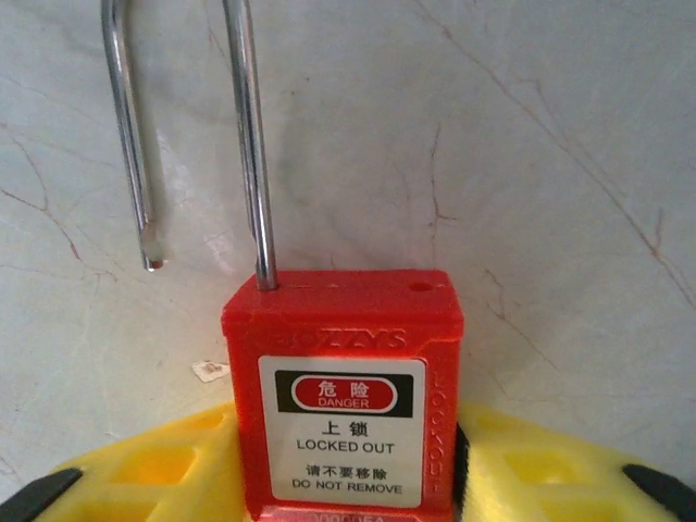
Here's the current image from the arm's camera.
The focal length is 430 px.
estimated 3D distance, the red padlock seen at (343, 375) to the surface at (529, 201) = 45 millimetres.
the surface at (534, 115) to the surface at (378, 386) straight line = 52 millimetres.
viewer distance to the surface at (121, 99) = 78 millimetres.
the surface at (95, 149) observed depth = 82 millimetres.
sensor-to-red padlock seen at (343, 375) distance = 68 millimetres.
